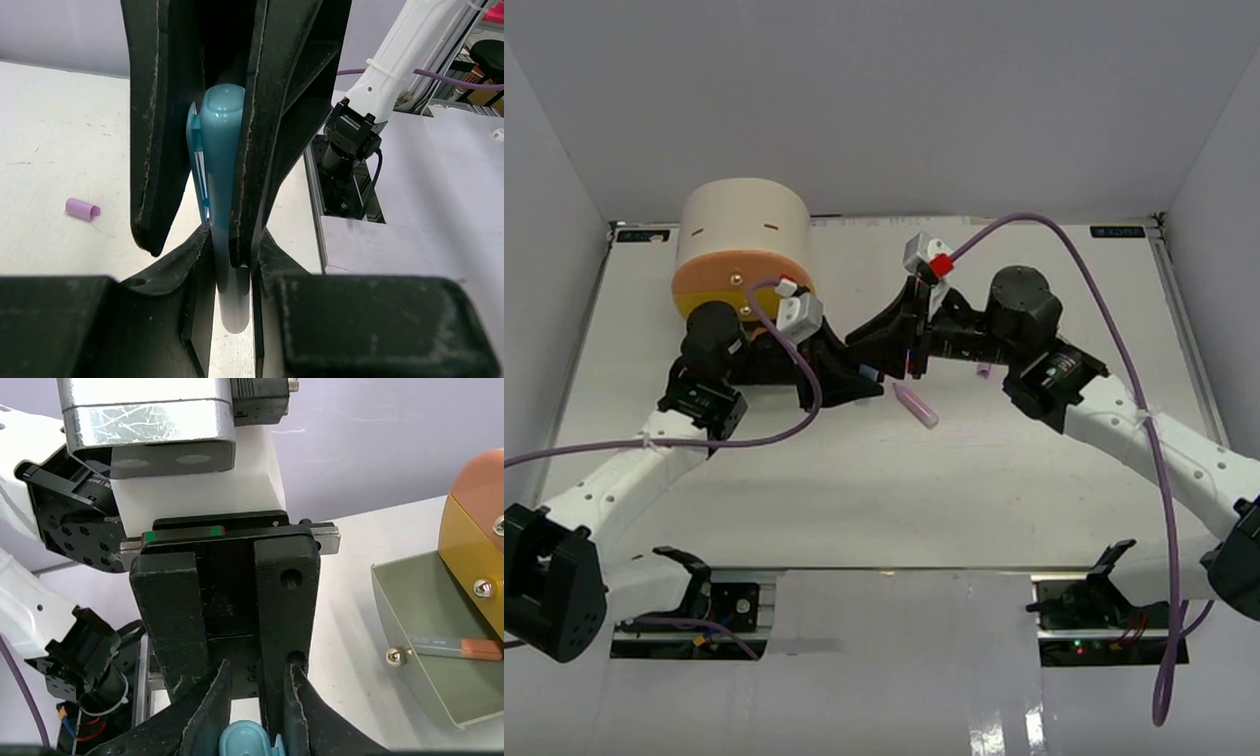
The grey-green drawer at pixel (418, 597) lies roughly 41.2 centimetres from the fingertips.
